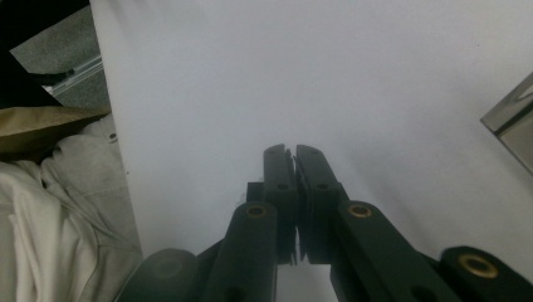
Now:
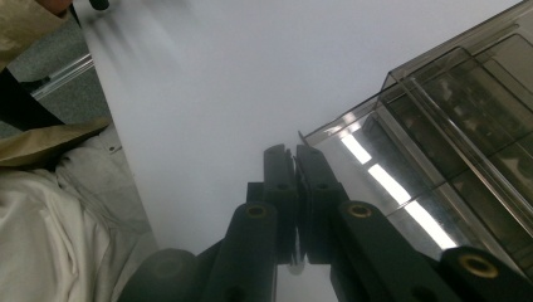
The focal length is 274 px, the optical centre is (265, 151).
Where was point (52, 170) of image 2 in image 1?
[39, 162]
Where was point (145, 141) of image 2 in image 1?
[149, 119]
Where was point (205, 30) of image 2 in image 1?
out of view
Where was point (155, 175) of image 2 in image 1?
[159, 173]
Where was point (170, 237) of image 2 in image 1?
hidden
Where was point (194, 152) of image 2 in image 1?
[224, 139]
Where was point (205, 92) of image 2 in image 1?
[246, 48]
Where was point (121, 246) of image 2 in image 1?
[113, 271]
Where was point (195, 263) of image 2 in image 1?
on the gripper
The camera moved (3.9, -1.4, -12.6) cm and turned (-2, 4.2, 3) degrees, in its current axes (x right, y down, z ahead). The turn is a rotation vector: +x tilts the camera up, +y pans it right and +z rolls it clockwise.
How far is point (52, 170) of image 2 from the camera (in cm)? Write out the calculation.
Same point in image 1: (39, 162)
Lens distortion: small
With the camera's turn undone = (39, 162) rotated by (2, -4.2, -3) degrees = (4, 166)
Shift in x = 4 - 52 = -48 px
Pixels from centre = 4 - 265 = -261 px
Depth = (focal length · move right - pixels from centre · move ahead) / shift = (274 · 3.9 - (-261) · (-12.6)) / (-48) = (1068.6 - 3288.6) / (-48) = -2220 / (-48) = 46.2 cm
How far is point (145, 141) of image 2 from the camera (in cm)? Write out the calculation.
Same point in image 1: (149, 119)
Lens distortion: small
With the camera's turn undone = (149, 119) rotated by (2, -4.2, -3) degrees = (122, 115)
Shift in y = 115 - 141 = -26 px
Pixels from centre = 115 - 151 = -36 px
Depth = (focal length · move down - pixels from centre · move ahead) / shift = (274 · (-1.4) - (-36) · (-12.6)) / (-26) = (-383.6 - 453.6) / (-26) = -837.2 / (-26) = 32.2 cm
